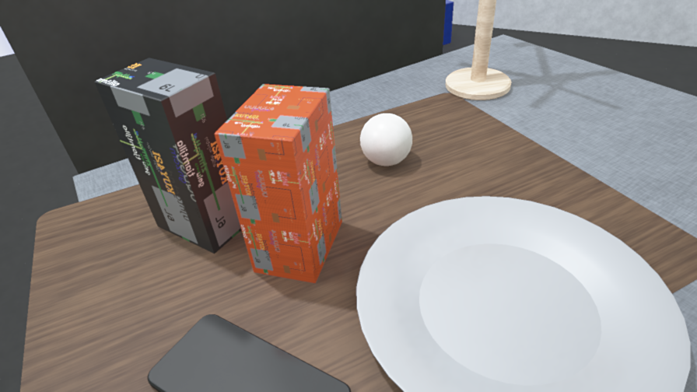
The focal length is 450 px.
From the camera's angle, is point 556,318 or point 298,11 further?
point 298,11

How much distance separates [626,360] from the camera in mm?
345

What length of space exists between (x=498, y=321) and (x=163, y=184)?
34.3 centimetres

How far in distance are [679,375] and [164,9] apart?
2.691ft

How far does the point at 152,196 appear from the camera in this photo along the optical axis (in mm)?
483

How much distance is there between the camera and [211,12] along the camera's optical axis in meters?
0.792

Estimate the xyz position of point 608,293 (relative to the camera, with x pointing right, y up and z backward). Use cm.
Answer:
(23.0, -8.6, -39.7)

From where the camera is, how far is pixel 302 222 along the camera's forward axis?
15.37 inches

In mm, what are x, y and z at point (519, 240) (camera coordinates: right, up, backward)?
(174, -46, -458)

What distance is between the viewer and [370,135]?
0.551 metres

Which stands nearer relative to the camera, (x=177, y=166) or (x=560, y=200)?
(x=177, y=166)

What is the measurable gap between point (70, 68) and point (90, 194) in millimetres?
267

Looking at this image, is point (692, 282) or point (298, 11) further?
point (298, 11)

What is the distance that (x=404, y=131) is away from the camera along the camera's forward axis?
552 millimetres

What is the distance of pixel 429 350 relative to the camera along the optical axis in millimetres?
366

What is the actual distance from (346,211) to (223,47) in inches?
19.15

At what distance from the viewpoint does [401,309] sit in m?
0.397

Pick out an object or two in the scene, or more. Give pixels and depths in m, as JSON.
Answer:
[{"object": "box", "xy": [284, 179], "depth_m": 0.365}, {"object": "plate", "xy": [517, 304], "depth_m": 0.399}, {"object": "ball", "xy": [386, 139], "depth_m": 0.544}]
